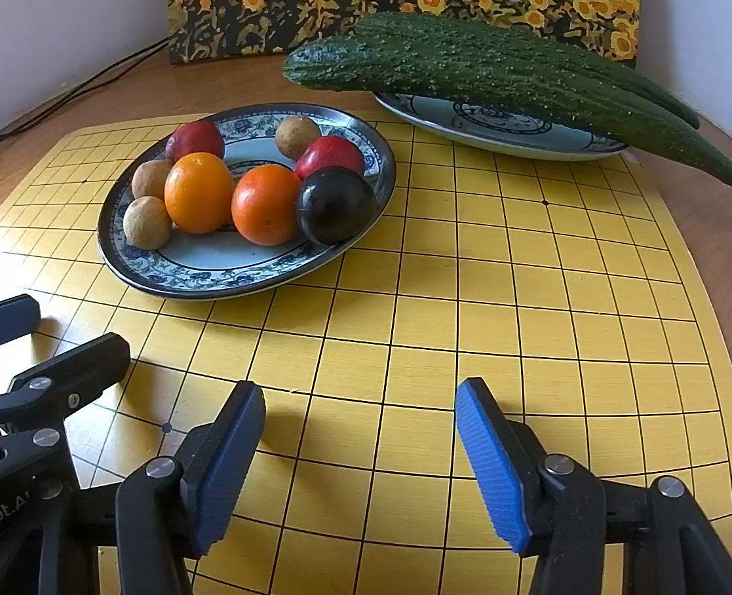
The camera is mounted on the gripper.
Q: Now find how far pixel column 253, row 554 is from pixel column 51, row 224. Give it in cm. Roughly is fine. Answer in JSON.
A: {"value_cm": 22}
Q: Depth reading at pixel column 253, row 554? Give it in cm. Roughly is fine. Answer in JSON.
A: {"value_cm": 10}
Q: please estimate depth for pixel column 535, row 503
Give it in cm. Roughly is fine. Answer in JSON.
A: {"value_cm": 7}
